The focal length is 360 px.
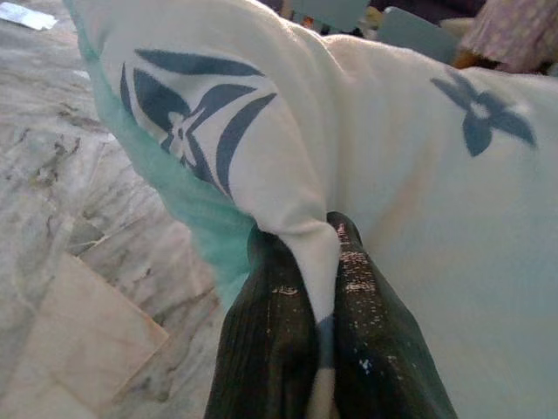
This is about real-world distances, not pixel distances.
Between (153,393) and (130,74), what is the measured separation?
2.651ft

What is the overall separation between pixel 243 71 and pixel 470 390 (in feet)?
0.336

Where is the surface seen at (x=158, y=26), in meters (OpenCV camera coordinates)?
(-0.038, -0.055, 0.105)

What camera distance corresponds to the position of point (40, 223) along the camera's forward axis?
902mm

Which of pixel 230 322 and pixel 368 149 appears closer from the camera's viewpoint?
pixel 230 322

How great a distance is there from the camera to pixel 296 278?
64 mm

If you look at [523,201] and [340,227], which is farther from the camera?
[523,201]

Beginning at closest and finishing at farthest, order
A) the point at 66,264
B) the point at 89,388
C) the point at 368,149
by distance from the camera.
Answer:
the point at 368,149
the point at 89,388
the point at 66,264

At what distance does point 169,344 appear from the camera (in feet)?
2.710

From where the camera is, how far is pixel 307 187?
74 millimetres

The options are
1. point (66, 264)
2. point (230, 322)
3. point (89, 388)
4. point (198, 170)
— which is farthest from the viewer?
point (66, 264)

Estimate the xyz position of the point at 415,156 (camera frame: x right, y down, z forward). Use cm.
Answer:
(4.5, -1.8, 12.0)

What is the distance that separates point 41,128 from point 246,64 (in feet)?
4.235

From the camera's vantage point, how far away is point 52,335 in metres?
0.751

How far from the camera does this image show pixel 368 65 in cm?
12.7

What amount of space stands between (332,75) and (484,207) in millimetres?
68

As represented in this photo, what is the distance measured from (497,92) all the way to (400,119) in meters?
0.050

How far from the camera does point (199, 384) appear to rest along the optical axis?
2.601ft

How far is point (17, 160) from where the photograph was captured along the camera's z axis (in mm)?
1002

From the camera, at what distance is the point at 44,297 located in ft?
2.604

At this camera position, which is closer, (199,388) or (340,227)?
(340,227)

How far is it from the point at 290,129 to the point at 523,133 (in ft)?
0.328

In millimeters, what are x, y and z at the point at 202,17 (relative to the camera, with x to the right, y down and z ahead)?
(-24, -56, 102)
